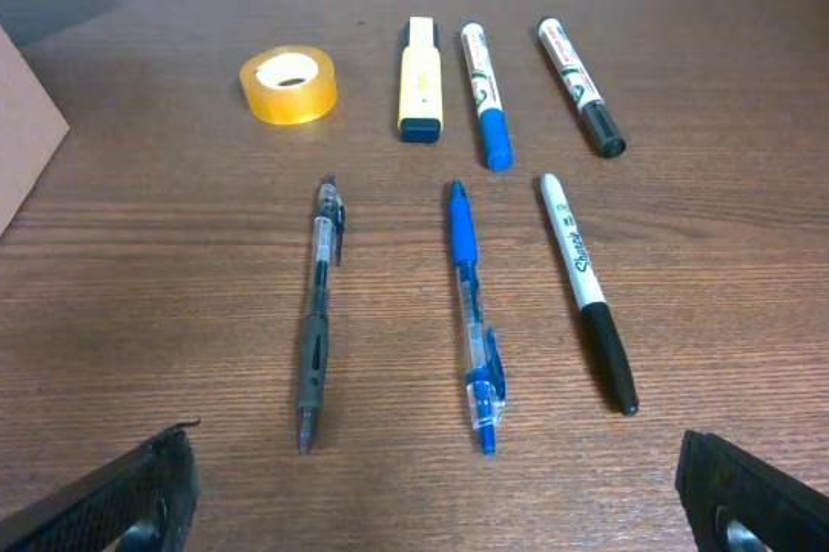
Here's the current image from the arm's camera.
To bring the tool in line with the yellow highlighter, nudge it left.
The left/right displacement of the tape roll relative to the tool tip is four inches left.
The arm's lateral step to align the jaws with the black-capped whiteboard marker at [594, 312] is three inches right.
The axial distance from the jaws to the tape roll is ten inches.
